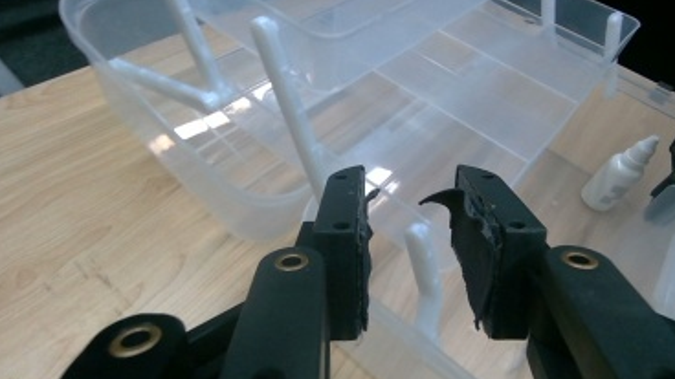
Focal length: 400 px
The physical length of the small white bottle comes to roughly 8.8 cm.
The camera is separated from the small white bottle by 34.3 cm.
A gripper closing on the small white bottle needs an opening of about 2.9 cm.
